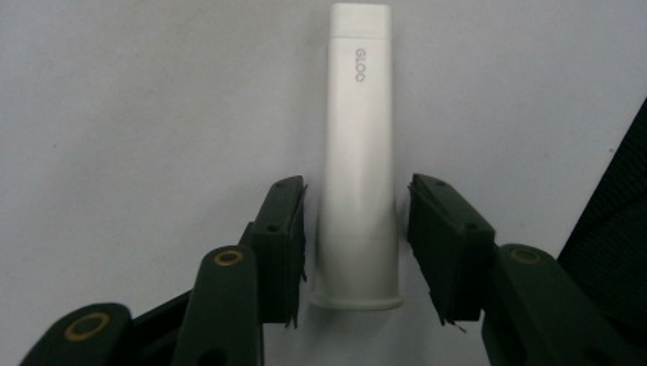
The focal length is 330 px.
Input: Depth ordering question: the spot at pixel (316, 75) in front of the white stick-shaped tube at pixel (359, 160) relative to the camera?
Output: no
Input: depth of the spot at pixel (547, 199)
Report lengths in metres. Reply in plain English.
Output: From the lens, the spot at pixel (547, 199) is about 0.115 m away.
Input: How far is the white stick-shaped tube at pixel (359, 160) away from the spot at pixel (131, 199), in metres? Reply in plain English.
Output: The white stick-shaped tube at pixel (359, 160) and the spot at pixel (131, 199) are 0.078 m apart.
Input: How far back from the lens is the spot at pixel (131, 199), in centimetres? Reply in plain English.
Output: The z-distance from the camera to the spot at pixel (131, 199) is 11.2 cm.
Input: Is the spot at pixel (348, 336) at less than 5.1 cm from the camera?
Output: no
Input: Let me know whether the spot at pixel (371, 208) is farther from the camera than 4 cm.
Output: yes
